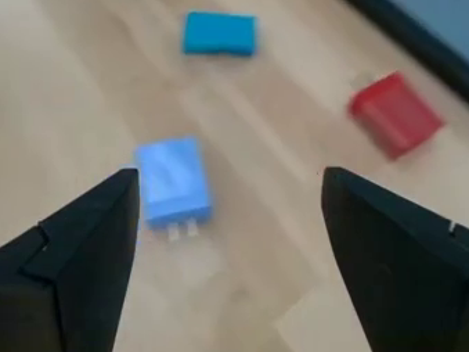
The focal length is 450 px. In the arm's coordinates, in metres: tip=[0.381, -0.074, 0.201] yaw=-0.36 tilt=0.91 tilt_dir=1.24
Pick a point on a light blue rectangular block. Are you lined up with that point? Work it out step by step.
Light blue rectangular block: at (176, 198)
Spot straight below the gripper: (222, 311)
Error right in the picture ≈ -0.029 m
Error up in the picture ≈ 0.067 m
Picture right, in the arm's axes = (cos(yaw), sin(yaw)) = (cos(-0.36), sin(-0.36)) = (0.936, -0.352)
Picture up, in the arm's axes = (-sin(yaw), cos(yaw)) = (0.352, 0.936)
Move = error right · picture right + error up · picture up = -0.029 · (0.936, -0.352) + 0.067 · (0.352, 0.936) = (-0.004, 0.073) m
Goal = tip + move = (0.381, -0.074) + (-0.004, 0.073) = (0.377, -0.001) m
Distance to move = √((-0.004)² + 0.073²) = 0.073 m
Lined up (within 0.02 m)? 0.073 ≥ 0.02, so no
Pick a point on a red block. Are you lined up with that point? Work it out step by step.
Red block: at (392, 112)
Spot straight below the gripper: (222, 311)
Error right in the picture ≈ 0.133 m
Error up in the picture ≈ 0.135 m
Picture right, in the arm's axes = (cos(yaw), sin(yaw)) = (cos(-0.36), sin(-0.36)) = (0.936, -0.352)
Picture up, in the arm's axes = (-sin(yaw), cos(yaw)) = (0.352, 0.936)
Move = error right · picture right + error up · picture up = 0.133 · (0.936, -0.352) + 0.135 · (0.352, 0.936) = (0.172, 0.080) m
Goal = tip + move = (0.381, -0.074) + (0.172, 0.080) = (0.553, 0.006) m
Distance to move = √(0.172² + 0.080²) = 0.190 m
Lined up (within 0.02 m)? 0.190 ≥ 0.02, so no
